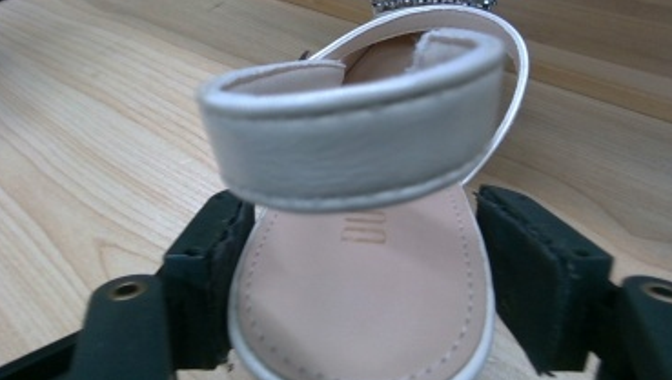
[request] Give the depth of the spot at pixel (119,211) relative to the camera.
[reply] ~6.7 inches
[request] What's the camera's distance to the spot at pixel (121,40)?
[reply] ~10.4 inches
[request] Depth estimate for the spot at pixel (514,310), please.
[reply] ~3.2 inches
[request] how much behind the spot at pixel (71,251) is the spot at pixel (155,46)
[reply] ~3.9 inches
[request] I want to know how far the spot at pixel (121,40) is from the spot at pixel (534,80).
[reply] ~10.3 inches
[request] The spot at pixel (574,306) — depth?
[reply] ~2.7 inches
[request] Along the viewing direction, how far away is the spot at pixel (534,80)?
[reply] ~8.4 inches
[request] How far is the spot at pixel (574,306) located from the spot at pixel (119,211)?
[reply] ~6.7 inches
